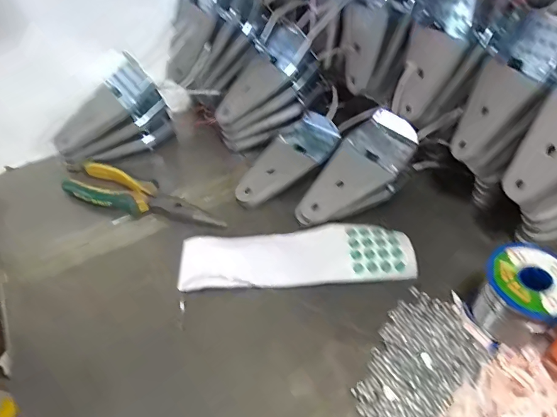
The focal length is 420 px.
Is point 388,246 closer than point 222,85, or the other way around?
point 388,246

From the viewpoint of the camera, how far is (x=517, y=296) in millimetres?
317

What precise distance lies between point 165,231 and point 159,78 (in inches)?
9.44

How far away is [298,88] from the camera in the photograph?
506 mm

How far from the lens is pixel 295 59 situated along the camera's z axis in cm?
48.3

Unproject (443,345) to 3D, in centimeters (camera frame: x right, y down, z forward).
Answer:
(13.4, 11.1, 34.5)

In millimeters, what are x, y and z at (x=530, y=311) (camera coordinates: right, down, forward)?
(184, 75, 310)

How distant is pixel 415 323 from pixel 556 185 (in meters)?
0.166

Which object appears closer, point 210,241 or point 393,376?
point 393,376

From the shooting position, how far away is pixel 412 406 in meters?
0.315

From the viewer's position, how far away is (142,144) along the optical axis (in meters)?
0.529

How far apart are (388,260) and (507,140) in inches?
6.17

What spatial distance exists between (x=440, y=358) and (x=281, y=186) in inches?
9.22

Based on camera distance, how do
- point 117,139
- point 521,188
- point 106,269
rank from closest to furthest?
point 521,188 < point 106,269 < point 117,139

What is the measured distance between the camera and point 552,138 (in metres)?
0.350

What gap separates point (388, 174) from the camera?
1.399ft

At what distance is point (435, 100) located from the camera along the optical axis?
1.425ft

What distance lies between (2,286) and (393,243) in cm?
37.6

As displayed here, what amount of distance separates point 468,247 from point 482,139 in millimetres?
117

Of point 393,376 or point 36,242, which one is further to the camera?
point 36,242

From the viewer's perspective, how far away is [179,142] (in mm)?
556

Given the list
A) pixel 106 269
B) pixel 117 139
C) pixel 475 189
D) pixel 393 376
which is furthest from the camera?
pixel 117 139

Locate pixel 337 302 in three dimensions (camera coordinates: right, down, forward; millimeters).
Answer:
(53, 85, 382)
